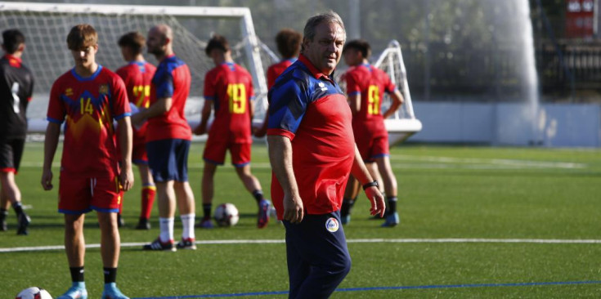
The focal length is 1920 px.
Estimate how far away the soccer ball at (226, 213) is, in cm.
2081.2
